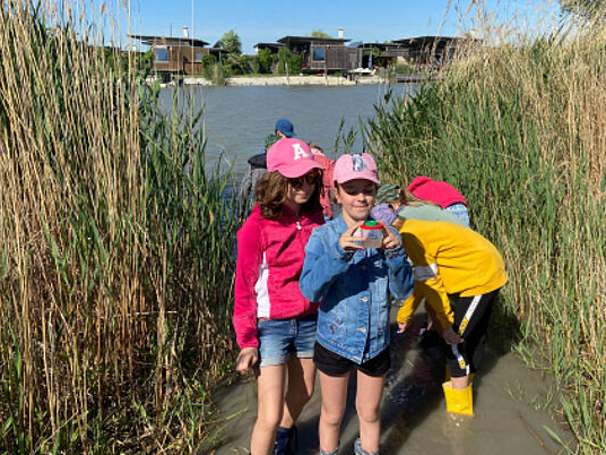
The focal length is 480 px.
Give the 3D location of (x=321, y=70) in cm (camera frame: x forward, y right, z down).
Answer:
(5252, 207, -1711)

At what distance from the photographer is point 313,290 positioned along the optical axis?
177cm

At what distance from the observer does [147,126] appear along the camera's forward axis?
2635mm

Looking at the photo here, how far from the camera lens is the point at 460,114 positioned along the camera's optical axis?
14.3ft

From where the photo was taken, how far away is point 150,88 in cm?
276

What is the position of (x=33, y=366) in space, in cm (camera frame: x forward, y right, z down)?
(197, -106, 55)

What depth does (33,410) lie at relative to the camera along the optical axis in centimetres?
199

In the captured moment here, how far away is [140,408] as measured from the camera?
234 centimetres

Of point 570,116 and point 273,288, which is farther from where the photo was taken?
point 570,116

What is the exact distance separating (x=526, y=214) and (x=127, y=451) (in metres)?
2.89

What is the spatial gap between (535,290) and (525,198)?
684mm

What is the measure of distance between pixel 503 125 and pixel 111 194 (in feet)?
9.91

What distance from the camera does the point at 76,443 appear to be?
6.94ft

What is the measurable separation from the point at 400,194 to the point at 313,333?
95 cm

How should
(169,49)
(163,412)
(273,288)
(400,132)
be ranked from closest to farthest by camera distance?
(273,288), (163,412), (169,49), (400,132)

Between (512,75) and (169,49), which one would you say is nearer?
(169,49)

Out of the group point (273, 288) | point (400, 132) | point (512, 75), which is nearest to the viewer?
point (273, 288)

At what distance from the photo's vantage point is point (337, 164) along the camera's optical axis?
6.07ft

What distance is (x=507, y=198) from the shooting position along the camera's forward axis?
3617mm

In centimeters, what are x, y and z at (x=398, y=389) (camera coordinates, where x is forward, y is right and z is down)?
(301, 60, 101)

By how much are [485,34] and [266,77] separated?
47635 mm

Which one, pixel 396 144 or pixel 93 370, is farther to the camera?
pixel 396 144

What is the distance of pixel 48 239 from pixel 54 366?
51 cm
